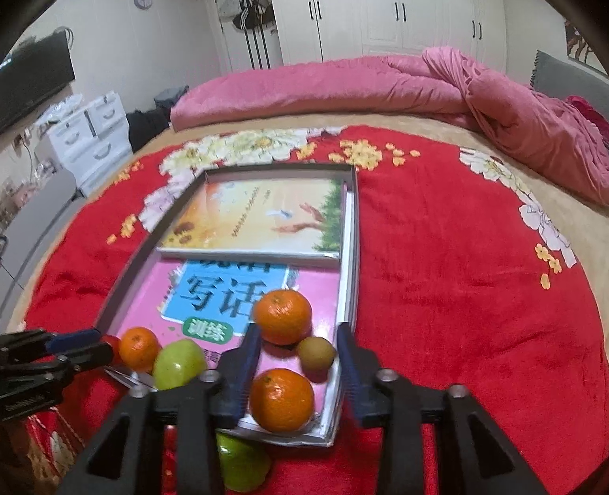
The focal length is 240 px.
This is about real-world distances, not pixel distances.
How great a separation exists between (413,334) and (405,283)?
47mm

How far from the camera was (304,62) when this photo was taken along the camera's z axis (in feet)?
6.443

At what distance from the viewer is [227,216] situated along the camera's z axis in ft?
0.908

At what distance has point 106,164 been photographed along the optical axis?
1.018 m

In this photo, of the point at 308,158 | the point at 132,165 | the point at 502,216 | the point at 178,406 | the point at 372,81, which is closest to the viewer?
the point at 178,406

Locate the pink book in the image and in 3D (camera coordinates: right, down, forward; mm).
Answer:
[144,318], at (-160, 67, 196)

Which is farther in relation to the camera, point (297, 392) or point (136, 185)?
point (136, 185)

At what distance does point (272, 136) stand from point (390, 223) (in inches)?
12.32

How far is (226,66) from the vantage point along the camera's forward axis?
8.194 feet

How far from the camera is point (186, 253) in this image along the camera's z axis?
23.9 centimetres

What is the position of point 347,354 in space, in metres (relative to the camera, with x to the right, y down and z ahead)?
(0.018, 0.045, 0.094)

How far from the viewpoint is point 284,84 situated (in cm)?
58.7

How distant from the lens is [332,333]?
0.176 metres

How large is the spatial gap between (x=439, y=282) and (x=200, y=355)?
200mm

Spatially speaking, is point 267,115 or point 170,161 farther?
point 267,115

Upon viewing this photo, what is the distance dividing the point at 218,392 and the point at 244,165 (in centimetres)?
31.7

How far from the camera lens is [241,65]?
2.510m

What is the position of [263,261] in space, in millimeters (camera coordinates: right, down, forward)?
(-39, 13, 230)
